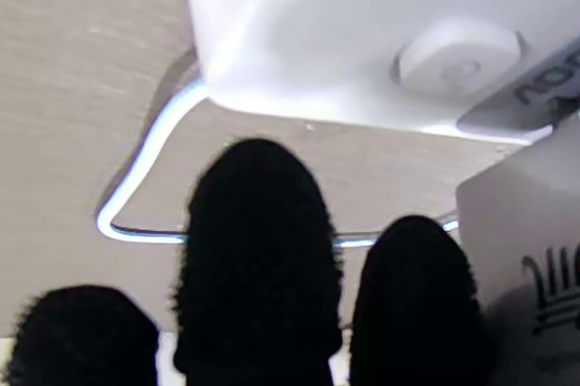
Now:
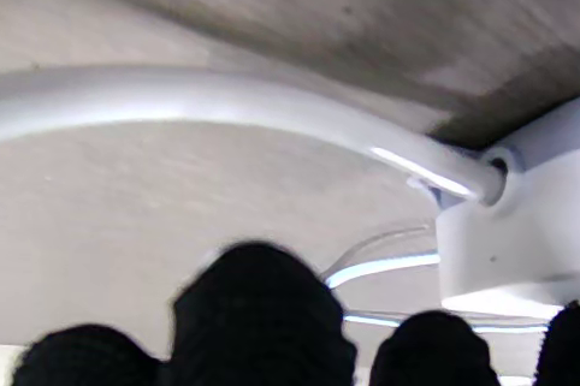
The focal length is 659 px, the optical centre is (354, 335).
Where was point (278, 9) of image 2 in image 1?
out of view
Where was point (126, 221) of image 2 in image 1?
out of view
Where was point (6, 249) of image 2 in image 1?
out of view
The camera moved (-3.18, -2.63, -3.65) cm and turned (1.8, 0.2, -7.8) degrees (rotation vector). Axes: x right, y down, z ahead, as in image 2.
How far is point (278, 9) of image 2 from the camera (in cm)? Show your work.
Same point in image 1: out of view, so can't triangulate
Depth by eye ≈ 7.7 cm
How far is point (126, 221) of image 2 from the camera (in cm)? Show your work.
Same point in image 1: out of view, so can't triangulate
Depth by eye ≈ 17.0 cm
